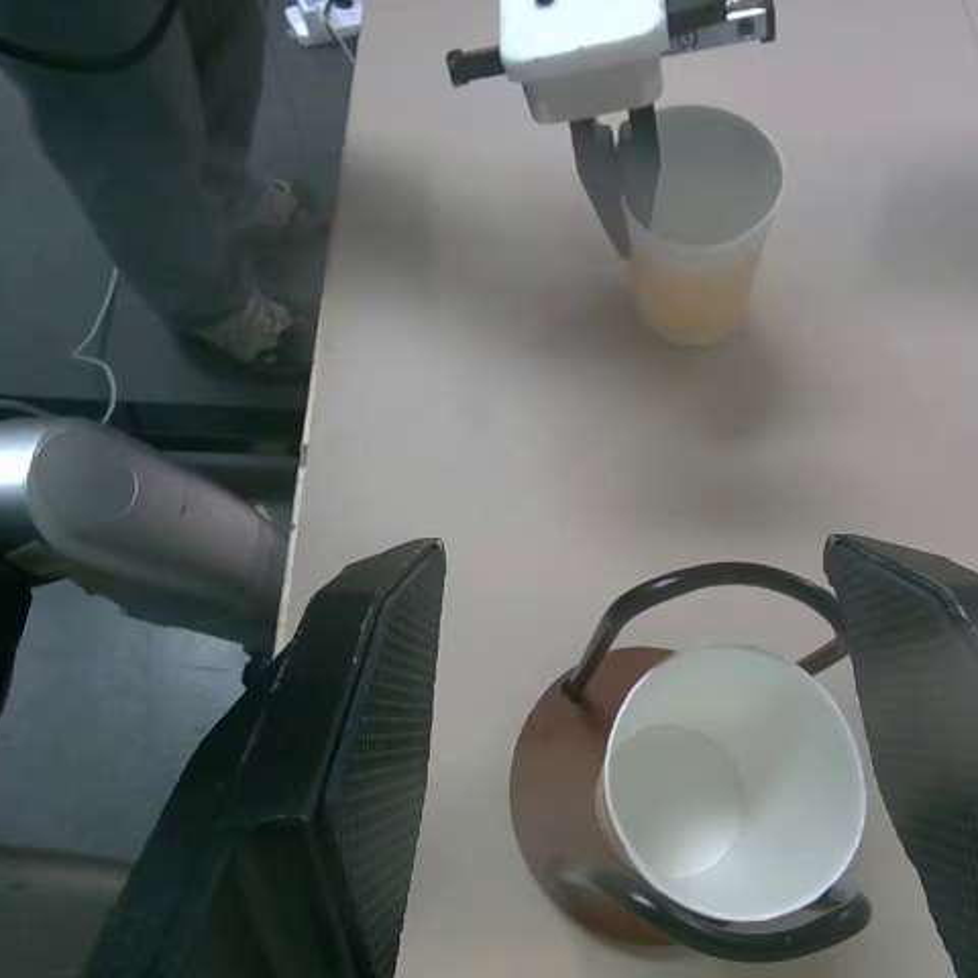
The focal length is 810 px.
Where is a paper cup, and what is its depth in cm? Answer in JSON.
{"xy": [695, 255], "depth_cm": 31.7}
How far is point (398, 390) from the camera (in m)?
0.37
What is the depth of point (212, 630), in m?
0.52
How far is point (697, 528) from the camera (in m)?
0.35
